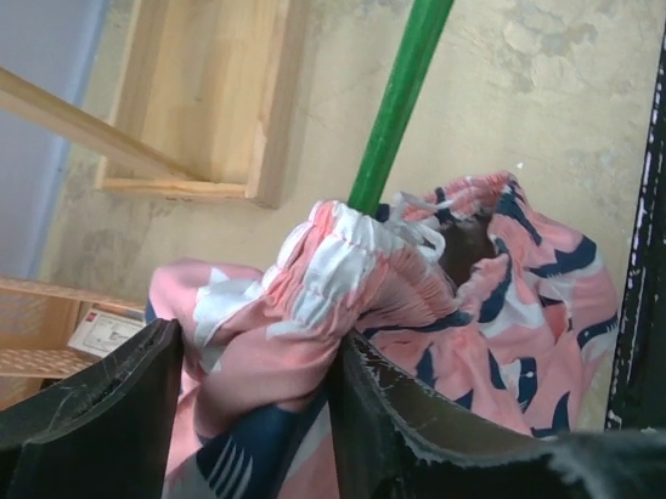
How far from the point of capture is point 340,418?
0.322 feet

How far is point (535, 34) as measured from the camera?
0.53 metres

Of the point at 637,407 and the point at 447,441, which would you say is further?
the point at 637,407

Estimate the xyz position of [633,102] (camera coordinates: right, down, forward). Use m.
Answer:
(0.263, -0.130, 0.485)

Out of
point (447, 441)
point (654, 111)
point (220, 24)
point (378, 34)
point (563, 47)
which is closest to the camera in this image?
point (447, 441)

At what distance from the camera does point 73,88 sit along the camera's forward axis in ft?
2.43

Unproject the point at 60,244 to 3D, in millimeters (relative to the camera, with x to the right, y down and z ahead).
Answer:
(-384, -7, 696)

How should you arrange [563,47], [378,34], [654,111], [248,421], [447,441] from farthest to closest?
[378,34], [563,47], [654,111], [248,421], [447,441]

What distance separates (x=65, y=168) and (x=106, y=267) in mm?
180

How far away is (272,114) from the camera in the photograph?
1.834 feet

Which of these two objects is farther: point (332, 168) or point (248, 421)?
point (332, 168)

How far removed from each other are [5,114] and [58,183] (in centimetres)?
11.6

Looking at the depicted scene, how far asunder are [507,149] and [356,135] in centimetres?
15.4

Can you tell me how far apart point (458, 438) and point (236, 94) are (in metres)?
0.61

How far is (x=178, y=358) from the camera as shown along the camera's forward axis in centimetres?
12.3

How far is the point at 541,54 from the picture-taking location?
519 millimetres

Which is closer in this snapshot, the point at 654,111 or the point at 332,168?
the point at 654,111

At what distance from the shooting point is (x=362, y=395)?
92 millimetres

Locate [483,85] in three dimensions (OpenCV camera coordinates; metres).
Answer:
(0.147, -0.163, 0.533)

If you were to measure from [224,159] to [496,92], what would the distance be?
0.31 metres

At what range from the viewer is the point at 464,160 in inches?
20.71

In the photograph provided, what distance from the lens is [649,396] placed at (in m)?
0.44

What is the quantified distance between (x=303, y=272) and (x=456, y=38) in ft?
1.64
